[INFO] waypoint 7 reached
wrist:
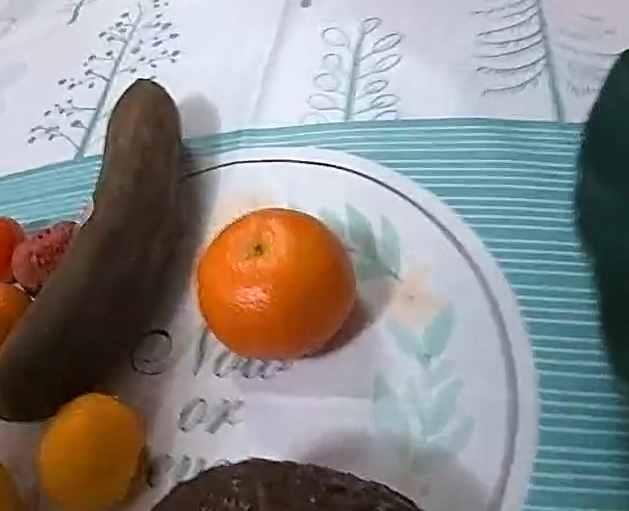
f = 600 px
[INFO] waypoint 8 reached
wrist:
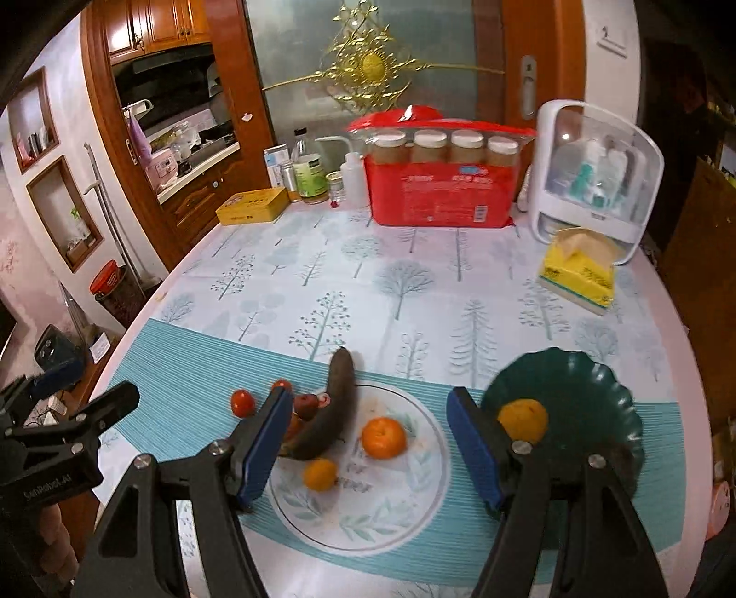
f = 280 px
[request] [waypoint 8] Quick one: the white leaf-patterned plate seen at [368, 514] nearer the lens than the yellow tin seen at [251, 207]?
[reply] Yep.
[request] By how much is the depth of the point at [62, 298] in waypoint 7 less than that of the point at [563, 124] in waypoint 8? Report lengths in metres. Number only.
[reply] 0.128
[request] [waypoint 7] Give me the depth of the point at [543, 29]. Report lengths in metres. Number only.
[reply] 0.235
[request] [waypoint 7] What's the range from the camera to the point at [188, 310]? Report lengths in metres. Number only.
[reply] 0.200
